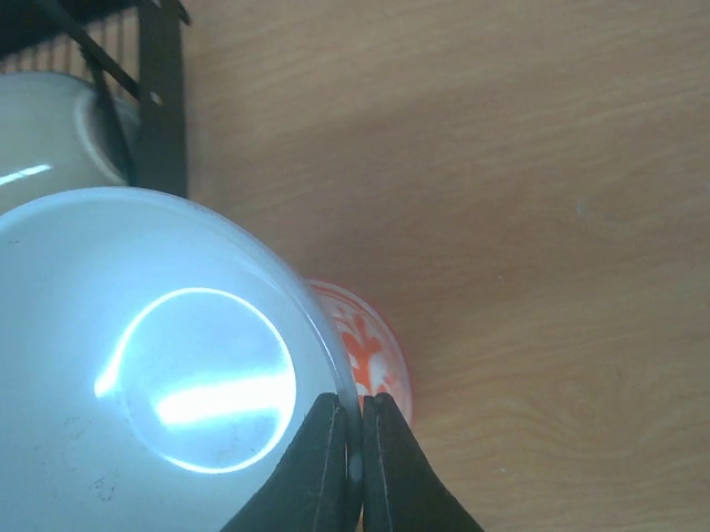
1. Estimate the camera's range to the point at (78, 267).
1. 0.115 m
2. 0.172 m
1
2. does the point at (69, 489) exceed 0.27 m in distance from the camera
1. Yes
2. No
2
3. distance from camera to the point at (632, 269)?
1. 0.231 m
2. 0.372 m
1
